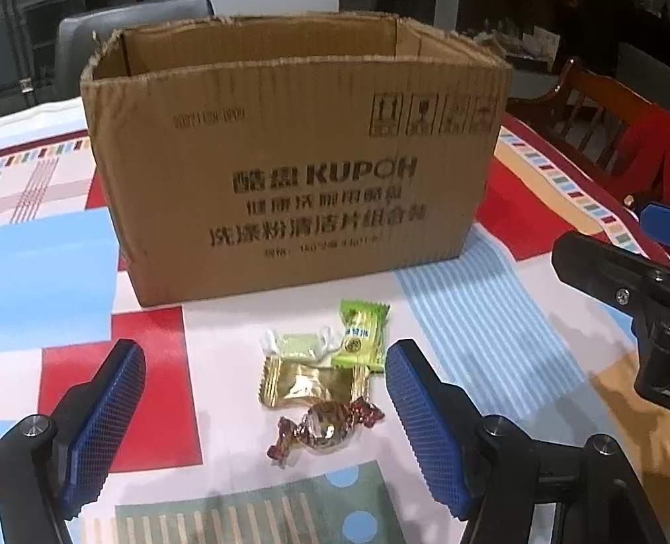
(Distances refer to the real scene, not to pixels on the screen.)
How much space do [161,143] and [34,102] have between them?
1487mm

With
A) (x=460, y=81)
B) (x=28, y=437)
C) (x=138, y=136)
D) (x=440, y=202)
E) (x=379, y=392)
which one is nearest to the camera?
(x=28, y=437)

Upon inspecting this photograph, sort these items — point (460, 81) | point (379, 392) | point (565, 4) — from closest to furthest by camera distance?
1. point (460, 81)
2. point (379, 392)
3. point (565, 4)

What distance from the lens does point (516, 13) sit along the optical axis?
207.3 cm

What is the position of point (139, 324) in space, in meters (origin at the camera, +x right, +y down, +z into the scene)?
(-0.118, 0.034, 0.227)

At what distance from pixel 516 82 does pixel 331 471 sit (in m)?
2.43

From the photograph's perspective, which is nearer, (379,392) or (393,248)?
(379,392)

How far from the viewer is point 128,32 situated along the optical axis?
0.744 feet

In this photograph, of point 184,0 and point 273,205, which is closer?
point 273,205

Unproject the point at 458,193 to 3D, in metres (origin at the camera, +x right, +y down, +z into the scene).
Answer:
(0.079, -0.048, 0.245)

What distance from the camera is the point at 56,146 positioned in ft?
1.27

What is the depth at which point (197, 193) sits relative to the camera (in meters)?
0.19

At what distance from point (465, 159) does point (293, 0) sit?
1.23 m

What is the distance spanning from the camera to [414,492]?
18.0cm

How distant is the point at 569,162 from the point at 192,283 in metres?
0.46

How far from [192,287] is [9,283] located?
157mm

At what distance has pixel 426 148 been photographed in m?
0.21

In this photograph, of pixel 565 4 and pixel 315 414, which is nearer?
pixel 315 414

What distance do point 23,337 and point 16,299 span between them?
39 mm

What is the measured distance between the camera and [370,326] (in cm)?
23.5

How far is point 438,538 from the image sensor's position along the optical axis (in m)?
0.16

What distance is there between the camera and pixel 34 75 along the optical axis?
103.8 centimetres

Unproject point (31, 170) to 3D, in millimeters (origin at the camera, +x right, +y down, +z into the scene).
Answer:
(-332, -108, 347)
